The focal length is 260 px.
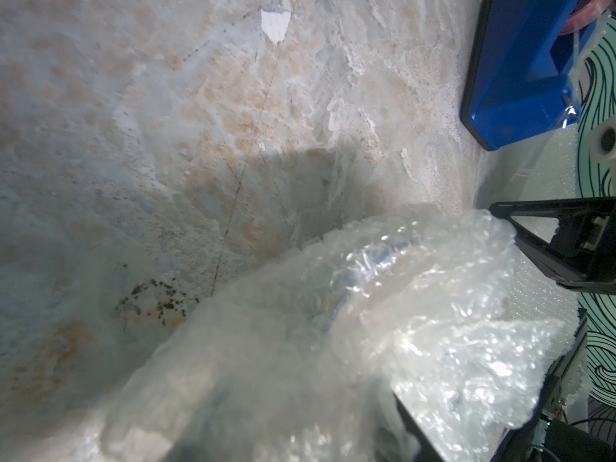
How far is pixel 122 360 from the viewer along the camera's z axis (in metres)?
0.100

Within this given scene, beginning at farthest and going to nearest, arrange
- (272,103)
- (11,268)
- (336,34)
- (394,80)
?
(394,80) → (336,34) → (272,103) → (11,268)

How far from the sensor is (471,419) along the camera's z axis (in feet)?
0.383

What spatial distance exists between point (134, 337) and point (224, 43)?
12.9cm

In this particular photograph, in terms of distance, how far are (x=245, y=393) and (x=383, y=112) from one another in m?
0.179

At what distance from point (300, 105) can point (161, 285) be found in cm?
11.2

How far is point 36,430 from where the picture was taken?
86 mm

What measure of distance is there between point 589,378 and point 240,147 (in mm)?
876

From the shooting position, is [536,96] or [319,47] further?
[536,96]

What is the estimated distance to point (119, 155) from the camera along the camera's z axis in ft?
0.325

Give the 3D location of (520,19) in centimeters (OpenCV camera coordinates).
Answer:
(18.0, -16.8, 22.8)

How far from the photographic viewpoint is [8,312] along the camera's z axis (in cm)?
8.2

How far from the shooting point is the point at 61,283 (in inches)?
3.53

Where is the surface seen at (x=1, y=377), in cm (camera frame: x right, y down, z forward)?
(-10.3, 4.6, 8.2)

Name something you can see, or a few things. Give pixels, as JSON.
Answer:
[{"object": "bubble wrap", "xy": [395, 339]}]

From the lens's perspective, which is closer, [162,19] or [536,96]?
[162,19]

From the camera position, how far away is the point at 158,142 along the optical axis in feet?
0.349

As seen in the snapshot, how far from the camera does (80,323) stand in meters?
0.093
